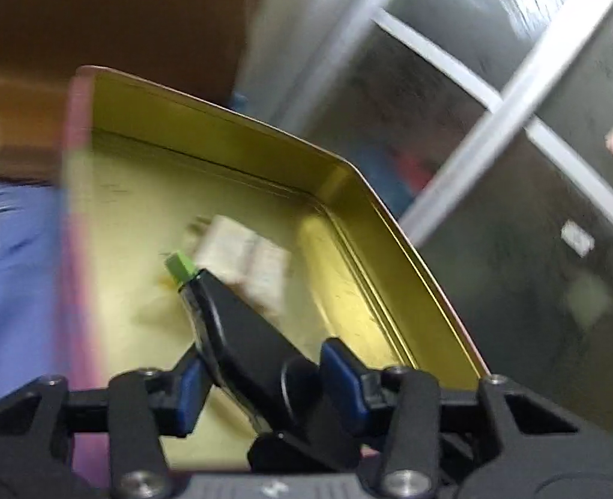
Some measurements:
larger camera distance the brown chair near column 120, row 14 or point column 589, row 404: Point column 589, row 404
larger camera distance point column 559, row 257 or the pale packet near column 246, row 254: Point column 559, row 257
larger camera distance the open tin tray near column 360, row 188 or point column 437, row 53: Point column 437, row 53
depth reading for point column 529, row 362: 0.490 m
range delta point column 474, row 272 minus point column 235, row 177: 0.080 m
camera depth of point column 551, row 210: 0.463 m
